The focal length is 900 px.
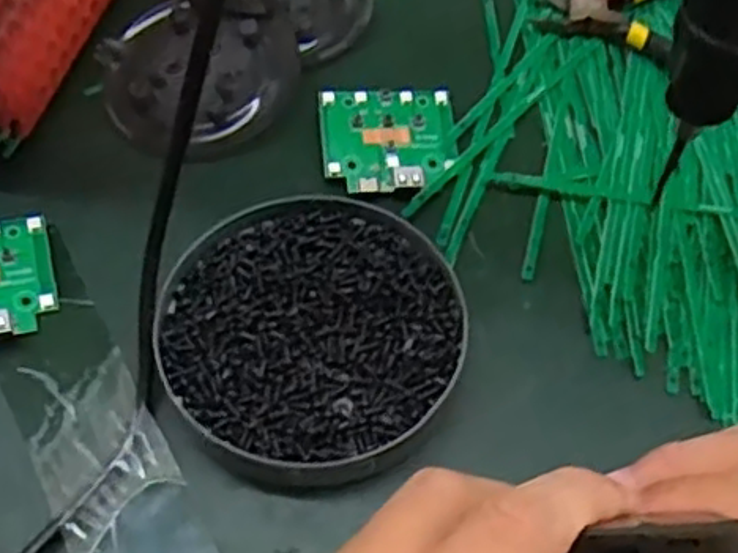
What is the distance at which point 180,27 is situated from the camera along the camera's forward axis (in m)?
0.424

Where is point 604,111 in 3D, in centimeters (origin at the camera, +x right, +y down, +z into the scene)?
(10.9, -7.6, 41.7)

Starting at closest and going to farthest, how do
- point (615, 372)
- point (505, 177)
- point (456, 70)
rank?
point (615, 372) → point (505, 177) → point (456, 70)

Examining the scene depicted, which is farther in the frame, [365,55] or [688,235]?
[365,55]

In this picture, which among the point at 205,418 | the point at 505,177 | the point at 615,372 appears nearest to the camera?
the point at 205,418

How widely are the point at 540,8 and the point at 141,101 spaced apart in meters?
0.202

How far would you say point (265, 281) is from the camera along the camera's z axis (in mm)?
341

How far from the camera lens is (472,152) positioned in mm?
399

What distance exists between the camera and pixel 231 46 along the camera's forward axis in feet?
1.347

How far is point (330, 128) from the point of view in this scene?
1.305 feet

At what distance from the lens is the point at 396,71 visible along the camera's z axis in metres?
0.426

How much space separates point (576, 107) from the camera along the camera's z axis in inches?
16.49

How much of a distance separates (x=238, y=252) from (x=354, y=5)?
0.545 feet

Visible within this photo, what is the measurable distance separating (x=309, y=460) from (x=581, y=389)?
10.9 centimetres

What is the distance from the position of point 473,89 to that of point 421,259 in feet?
0.364

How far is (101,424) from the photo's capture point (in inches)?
12.78

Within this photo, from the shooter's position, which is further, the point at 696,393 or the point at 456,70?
the point at 456,70

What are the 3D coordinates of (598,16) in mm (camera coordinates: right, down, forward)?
(110, -125, 435)

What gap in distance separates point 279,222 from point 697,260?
17.0cm

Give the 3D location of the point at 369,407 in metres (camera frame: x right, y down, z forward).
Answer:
(0.000, 0.046, 0.317)

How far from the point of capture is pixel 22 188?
1.258 ft
